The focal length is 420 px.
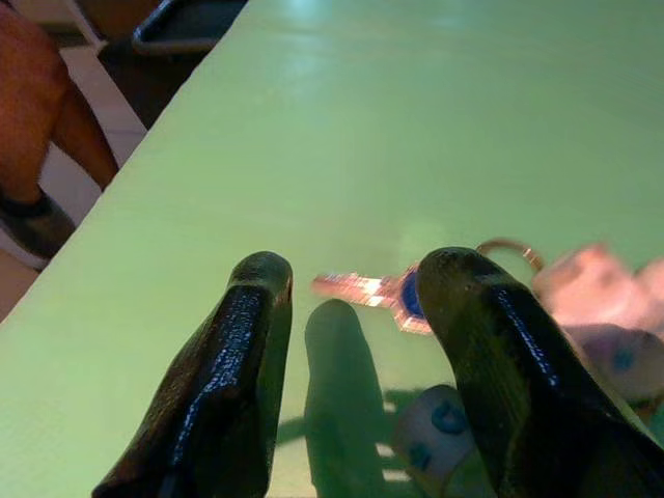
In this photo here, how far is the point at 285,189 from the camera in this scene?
16.8cm

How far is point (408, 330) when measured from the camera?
0.127 m

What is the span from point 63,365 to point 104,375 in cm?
1.5

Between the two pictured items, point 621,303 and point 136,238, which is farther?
point 136,238

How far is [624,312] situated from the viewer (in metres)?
0.109

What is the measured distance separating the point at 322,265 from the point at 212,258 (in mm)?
40

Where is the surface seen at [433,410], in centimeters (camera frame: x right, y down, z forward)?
(2.3, 3.8, 9.7)

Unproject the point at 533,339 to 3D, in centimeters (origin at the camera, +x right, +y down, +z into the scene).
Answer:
(3.1, 1.5, 6.4)

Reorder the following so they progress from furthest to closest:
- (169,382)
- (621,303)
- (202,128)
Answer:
1. (202,128)
2. (621,303)
3. (169,382)

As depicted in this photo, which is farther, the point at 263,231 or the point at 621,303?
the point at 263,231

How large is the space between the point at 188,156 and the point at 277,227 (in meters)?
0.057

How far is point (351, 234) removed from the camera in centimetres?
15.2

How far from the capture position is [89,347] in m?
0.132

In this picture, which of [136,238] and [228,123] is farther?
[228,123]

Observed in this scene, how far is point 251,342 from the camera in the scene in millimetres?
66

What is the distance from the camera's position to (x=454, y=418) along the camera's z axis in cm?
9.5

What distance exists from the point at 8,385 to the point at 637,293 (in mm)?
184

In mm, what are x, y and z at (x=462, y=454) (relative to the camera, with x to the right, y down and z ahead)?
(27, 44, 87)

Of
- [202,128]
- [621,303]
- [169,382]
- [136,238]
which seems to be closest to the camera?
[169,382]

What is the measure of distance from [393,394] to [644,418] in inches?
2.38

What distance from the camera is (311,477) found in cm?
10.6

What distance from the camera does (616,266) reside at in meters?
0.115

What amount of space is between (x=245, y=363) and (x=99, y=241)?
0.409 feet
